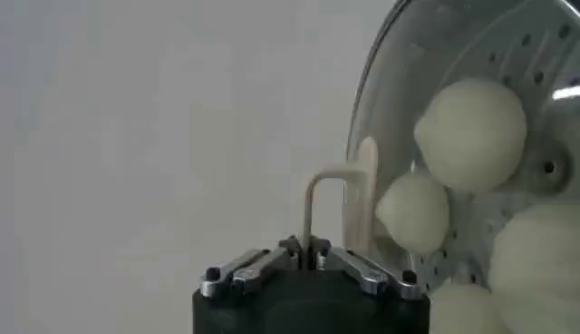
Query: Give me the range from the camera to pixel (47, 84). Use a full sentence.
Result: From where the picture was taken, pixel (47, 84) is about 47.1 centimetres away.
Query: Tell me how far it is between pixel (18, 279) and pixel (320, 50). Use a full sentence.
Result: The vector from pixel (18, 279) to pixel (320, 50) has a length of 63.4 centimetres.
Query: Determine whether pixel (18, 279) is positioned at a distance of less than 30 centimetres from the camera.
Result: no
